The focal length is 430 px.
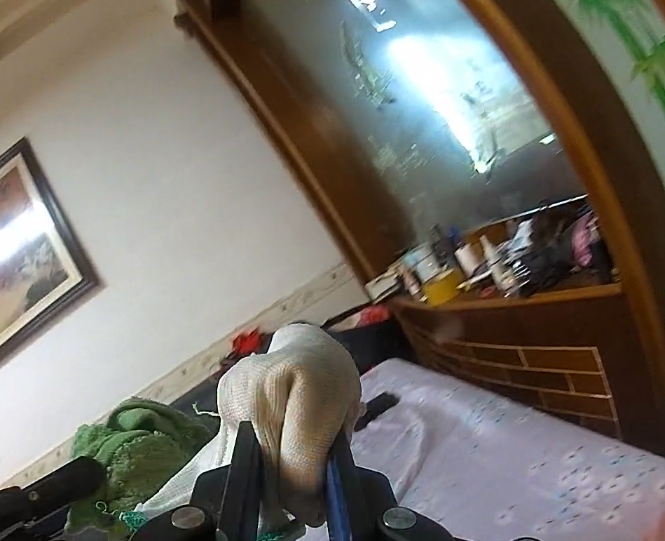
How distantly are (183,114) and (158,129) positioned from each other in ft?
0.514

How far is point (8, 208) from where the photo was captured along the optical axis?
1918mm

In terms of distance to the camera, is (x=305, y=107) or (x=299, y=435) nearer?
(x=299, y=435)

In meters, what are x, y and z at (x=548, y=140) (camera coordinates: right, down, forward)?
(0.399, -0.246, 0.698)

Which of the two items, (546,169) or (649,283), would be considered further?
(546,169)

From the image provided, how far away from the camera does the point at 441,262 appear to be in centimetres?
120.2

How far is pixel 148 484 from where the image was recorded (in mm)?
186

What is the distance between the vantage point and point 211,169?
2156mm

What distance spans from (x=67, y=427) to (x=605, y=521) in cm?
242.9

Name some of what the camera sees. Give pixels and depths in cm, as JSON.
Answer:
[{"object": "white knitted glove", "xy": [300, 398], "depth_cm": 10.0}]

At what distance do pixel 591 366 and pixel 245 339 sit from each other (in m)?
1.664

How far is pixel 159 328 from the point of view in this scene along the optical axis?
205.7 cm

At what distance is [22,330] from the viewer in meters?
1.889

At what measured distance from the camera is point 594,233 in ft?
1.842

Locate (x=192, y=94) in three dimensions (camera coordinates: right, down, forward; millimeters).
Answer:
(-741, -992, 2153)

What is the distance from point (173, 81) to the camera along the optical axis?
2.136 meters

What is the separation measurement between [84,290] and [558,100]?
219.7cm

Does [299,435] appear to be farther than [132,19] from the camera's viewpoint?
No
